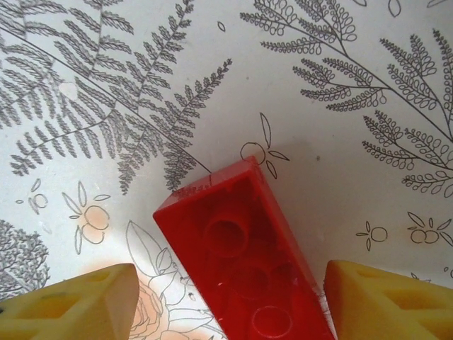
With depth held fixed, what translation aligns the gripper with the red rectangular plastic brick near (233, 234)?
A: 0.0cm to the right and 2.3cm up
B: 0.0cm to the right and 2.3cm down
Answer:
A: 0.0cm to the right and 2.3cm up
